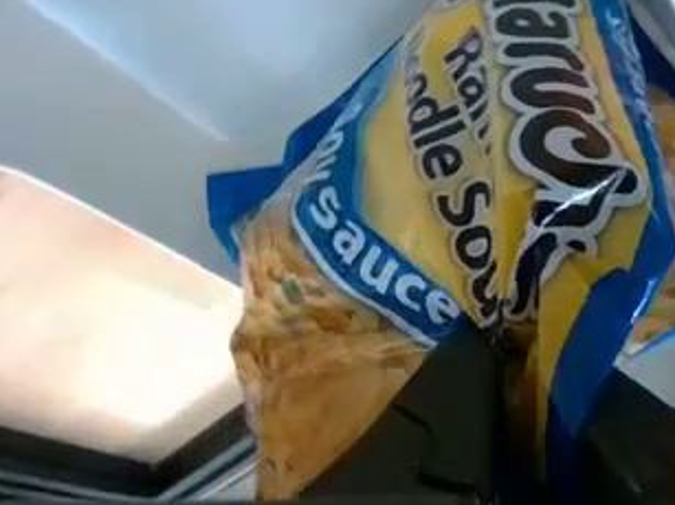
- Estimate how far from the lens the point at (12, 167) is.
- 16.8 centimeters
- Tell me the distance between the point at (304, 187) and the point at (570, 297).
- 6.0 centimeters
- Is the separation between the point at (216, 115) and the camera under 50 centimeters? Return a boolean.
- true
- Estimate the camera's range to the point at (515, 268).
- 8.9 centimeters
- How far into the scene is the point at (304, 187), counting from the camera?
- 13.0 centimeters
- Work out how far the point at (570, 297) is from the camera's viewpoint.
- 8.2 centimeters
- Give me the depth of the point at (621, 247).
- 8.3 centimeters
